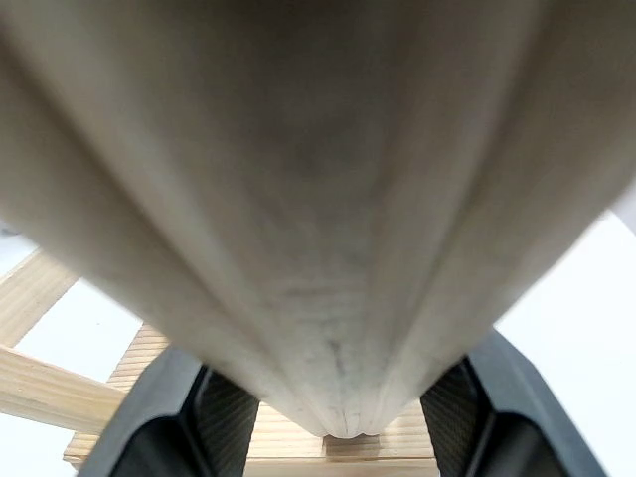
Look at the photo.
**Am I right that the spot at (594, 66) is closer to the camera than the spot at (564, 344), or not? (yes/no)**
yes

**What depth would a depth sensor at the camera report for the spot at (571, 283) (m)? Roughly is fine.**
~0.25 m

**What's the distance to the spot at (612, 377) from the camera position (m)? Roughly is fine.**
~0.19 m

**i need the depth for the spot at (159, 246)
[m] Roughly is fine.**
~0.04 m

